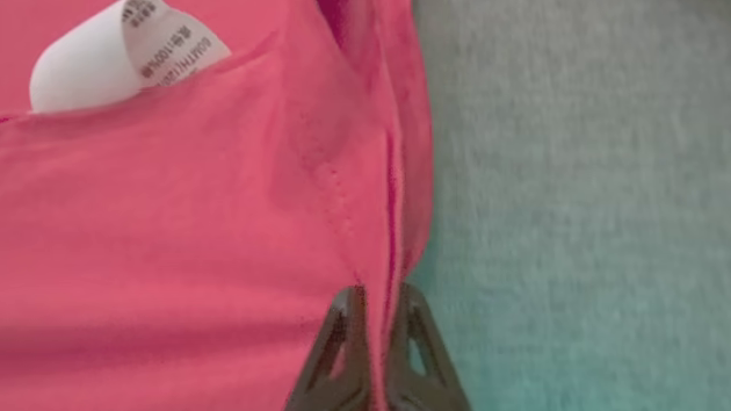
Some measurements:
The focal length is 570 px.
The distance from the camera to the curled white label is 5 in.
